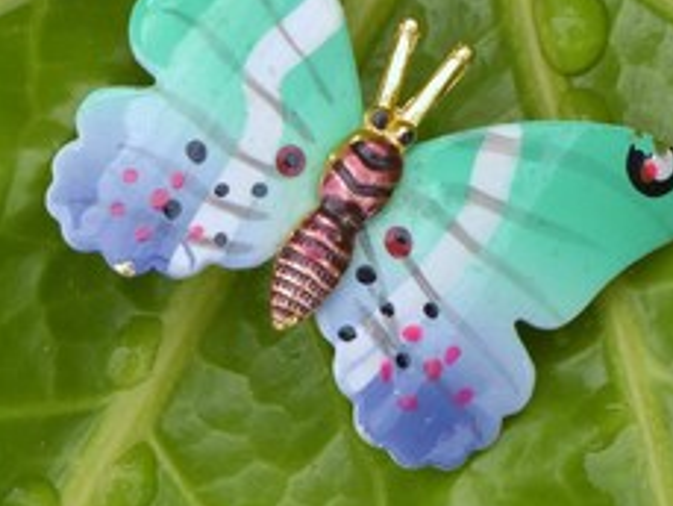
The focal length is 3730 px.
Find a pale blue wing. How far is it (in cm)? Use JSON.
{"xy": [216, 86], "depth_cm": 22.3}
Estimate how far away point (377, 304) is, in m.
0.225
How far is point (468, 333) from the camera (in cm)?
22.3
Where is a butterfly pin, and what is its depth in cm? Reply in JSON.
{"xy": [348, 180], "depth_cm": 22.4}
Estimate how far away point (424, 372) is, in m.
0.223
